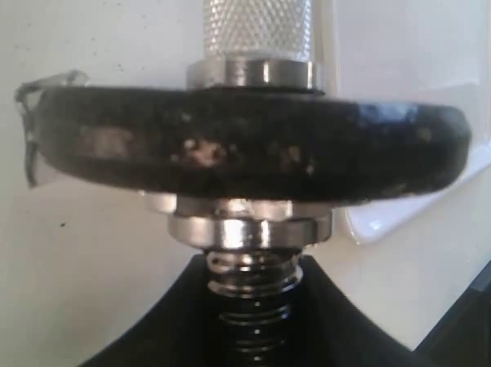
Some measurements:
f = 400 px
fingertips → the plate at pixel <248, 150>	7 centimeters.
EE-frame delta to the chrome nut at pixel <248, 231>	0 centimeters to the left, 4 centimeters up, 3 centimeters back.
